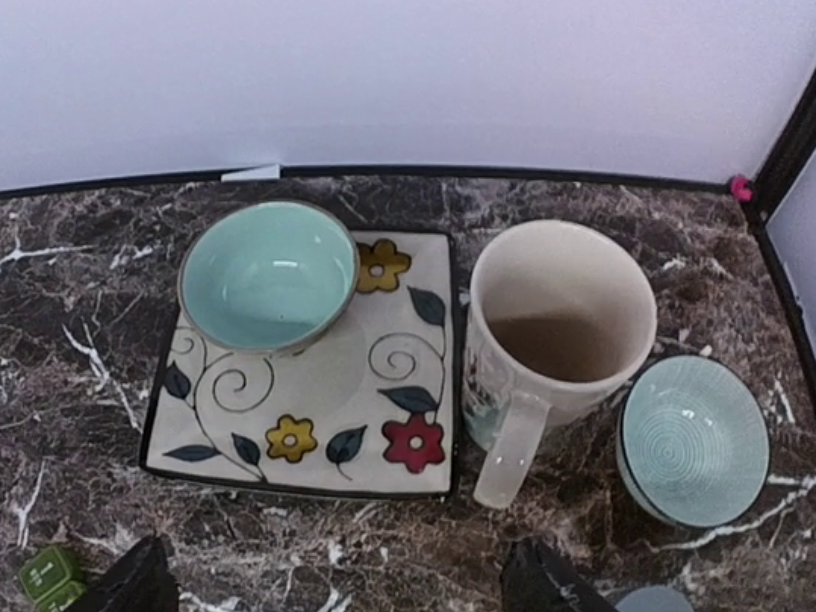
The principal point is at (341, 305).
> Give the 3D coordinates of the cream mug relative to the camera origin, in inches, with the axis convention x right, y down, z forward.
(4.9, 0.5, 10.8)
